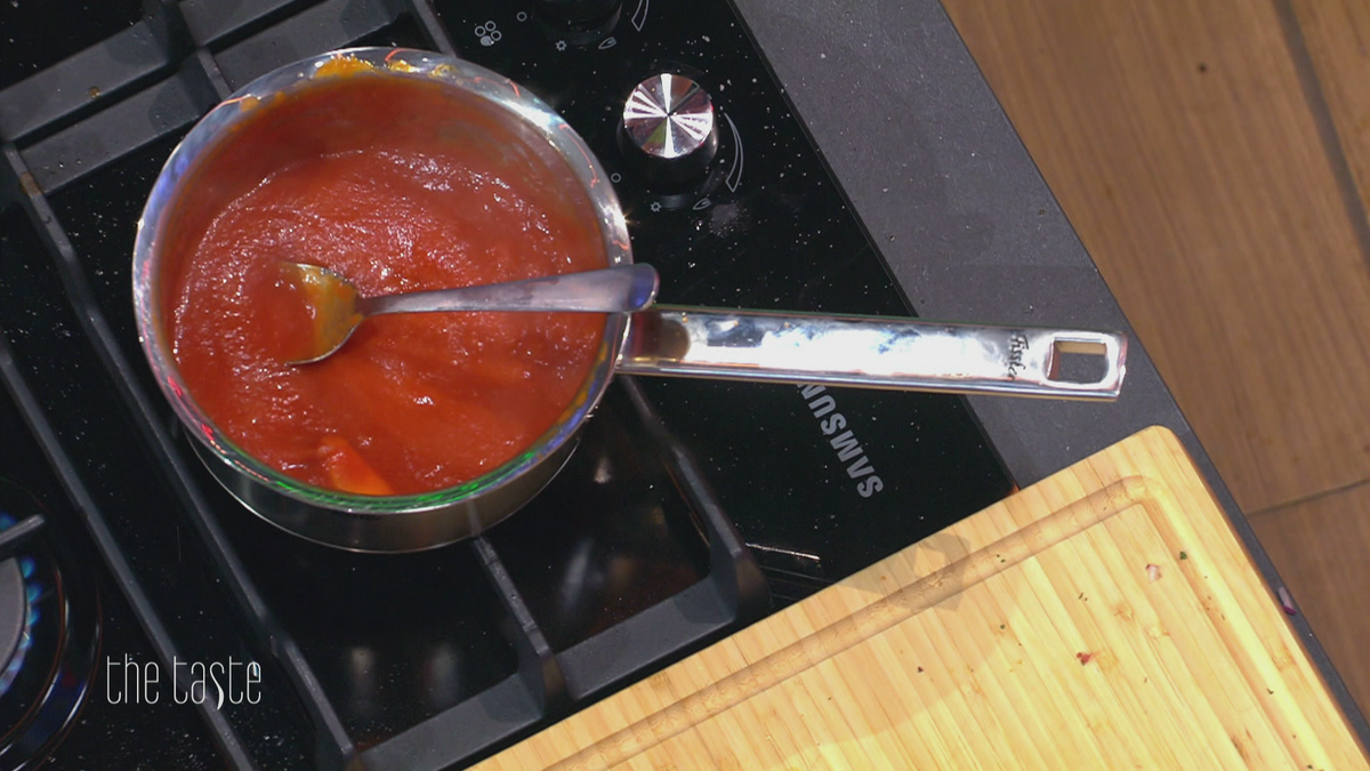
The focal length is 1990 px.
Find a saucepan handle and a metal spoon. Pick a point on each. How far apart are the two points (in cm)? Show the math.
Saucepan handle: at (870, 354), depth ≈ 68.2 cm
Metal spoon: at (507, 295), depth ≈ 68.1 cm
Difference across the image ≈ 12.6 cm
Depth difference = 68.2 − 68.1 = 0.1 cm
Straight-line distance = √(difference across the image² + depth difference²) = √(12.6² + 0.1²) = 12.6 cm
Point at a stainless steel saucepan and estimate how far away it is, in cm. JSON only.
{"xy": [619, 343], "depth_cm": 69.7}
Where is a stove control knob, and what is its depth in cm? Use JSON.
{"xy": [669, 129], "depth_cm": 77.5}
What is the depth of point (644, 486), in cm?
77.4
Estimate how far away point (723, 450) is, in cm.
78.2
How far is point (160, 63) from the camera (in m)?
0.77
